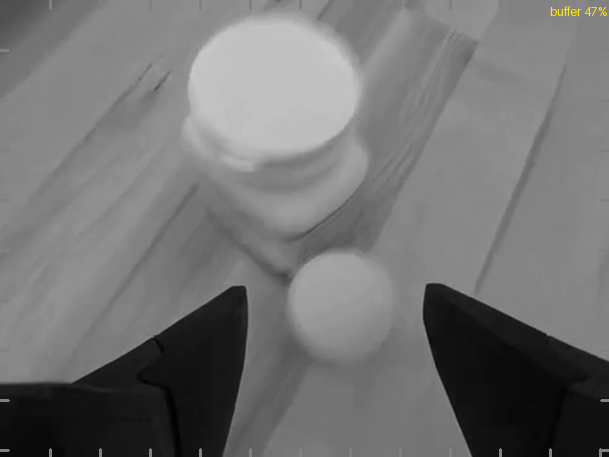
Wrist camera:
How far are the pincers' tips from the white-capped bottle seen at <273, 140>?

My estimate: 5 cm.

